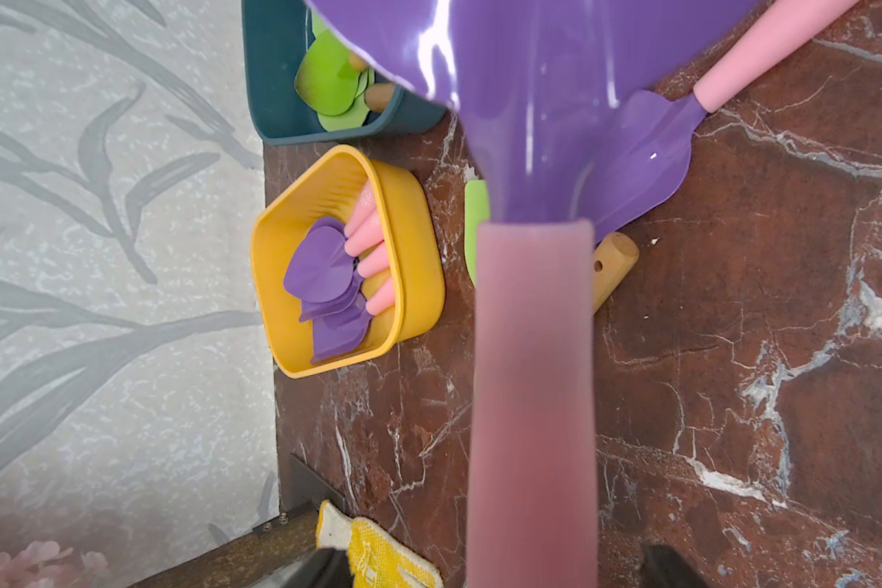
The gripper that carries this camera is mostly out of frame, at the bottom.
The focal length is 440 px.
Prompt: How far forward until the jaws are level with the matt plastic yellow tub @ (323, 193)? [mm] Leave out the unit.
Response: 367

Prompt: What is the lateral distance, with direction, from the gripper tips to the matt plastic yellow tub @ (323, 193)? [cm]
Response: left: 16.2

